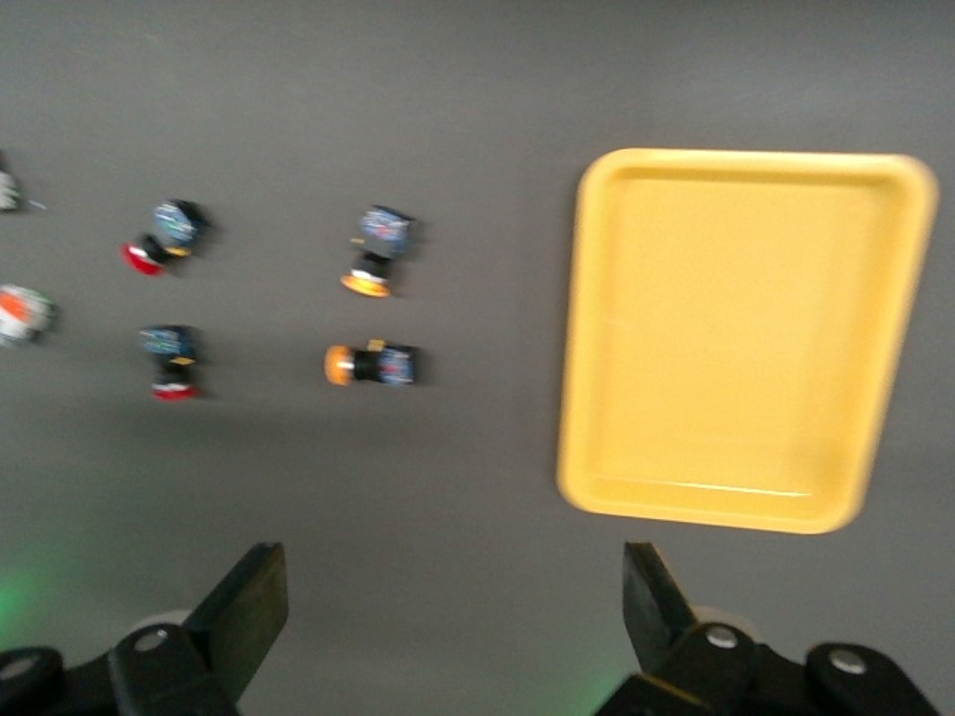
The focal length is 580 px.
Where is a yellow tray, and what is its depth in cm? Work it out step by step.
Position in the image: (743, 287)
Edge pixels: (729, 524), (761, 153)
Size in the image = sqrt((761 - 729)^2 + (524 - 153)^2) = 372 px
Real size ≈ 33.1 cm
Distance from the camera = focal length * real size / size in the image = 580 * 33.1 / 372 = 51.6 cm
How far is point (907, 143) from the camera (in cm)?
45.0
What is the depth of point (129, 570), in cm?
72.4
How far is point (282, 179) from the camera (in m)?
0.542
